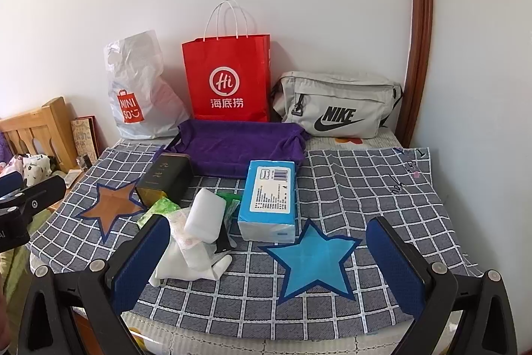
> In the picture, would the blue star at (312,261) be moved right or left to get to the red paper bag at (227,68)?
Left.
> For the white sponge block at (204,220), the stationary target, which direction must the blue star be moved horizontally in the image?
Left.
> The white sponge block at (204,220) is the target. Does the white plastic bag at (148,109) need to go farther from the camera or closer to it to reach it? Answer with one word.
Closer.
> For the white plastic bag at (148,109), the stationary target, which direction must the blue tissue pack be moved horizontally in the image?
Left.
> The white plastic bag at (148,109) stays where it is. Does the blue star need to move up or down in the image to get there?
Up.
